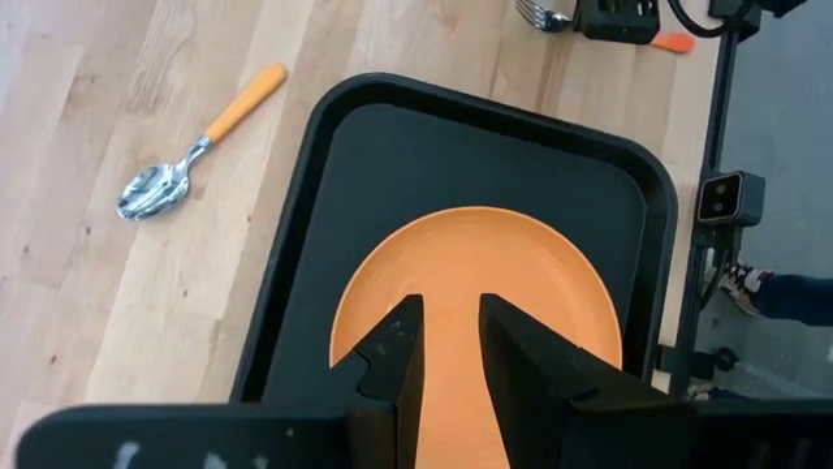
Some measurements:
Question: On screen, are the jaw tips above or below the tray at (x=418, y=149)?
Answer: Below.

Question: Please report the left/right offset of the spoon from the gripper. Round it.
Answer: 24 centimeters to the left.

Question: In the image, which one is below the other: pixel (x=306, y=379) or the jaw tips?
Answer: Pixel (x=306, y=379).

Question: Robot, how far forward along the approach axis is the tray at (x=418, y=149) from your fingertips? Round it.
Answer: 31 centimeters.

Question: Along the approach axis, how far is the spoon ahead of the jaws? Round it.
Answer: 25 centimeters.

